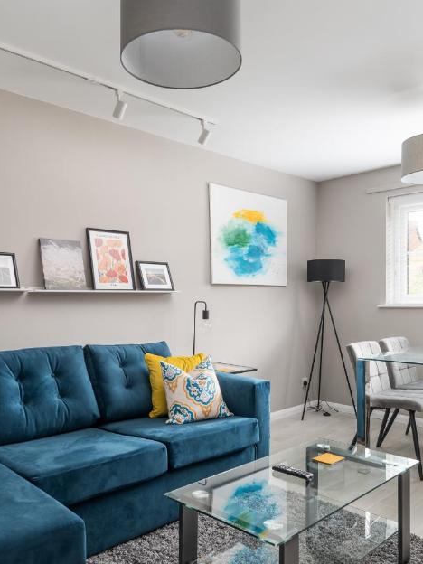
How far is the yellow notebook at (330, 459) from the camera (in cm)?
247.7
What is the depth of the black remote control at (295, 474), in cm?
226.0
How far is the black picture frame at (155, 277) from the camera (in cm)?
385.2
